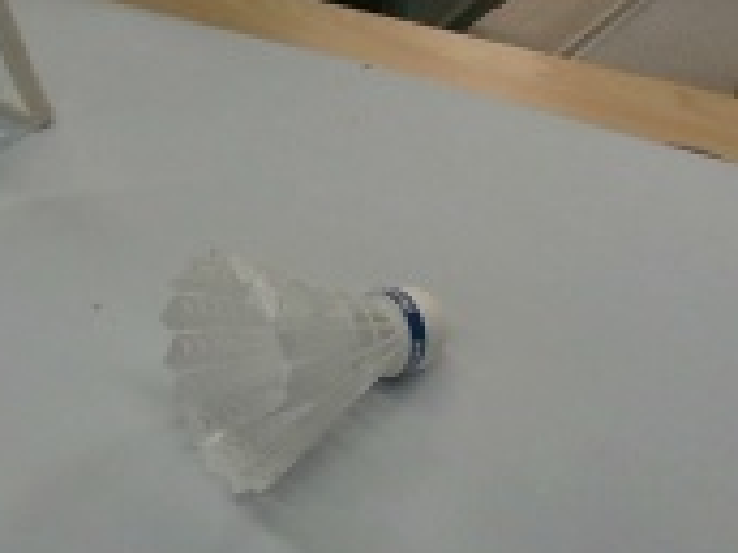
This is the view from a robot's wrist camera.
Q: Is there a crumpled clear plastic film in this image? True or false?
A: False.
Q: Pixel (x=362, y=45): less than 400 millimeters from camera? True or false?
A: False.
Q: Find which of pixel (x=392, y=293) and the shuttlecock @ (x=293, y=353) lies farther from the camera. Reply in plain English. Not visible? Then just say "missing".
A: Pixel (x=392, y=293), I'd say.
